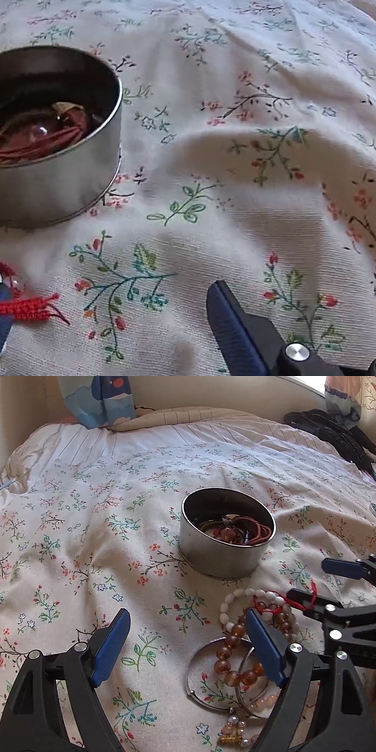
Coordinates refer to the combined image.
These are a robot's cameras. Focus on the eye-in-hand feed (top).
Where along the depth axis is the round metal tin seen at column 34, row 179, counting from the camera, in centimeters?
12.7 centimeters.
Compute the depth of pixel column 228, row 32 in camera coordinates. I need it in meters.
0.246 meters.
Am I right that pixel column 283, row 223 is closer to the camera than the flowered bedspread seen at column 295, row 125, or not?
Yes.
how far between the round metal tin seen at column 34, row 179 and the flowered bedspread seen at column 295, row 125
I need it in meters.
0.140 meters.
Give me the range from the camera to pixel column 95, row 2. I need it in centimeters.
30.8 centimeters.
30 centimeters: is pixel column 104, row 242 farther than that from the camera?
No.
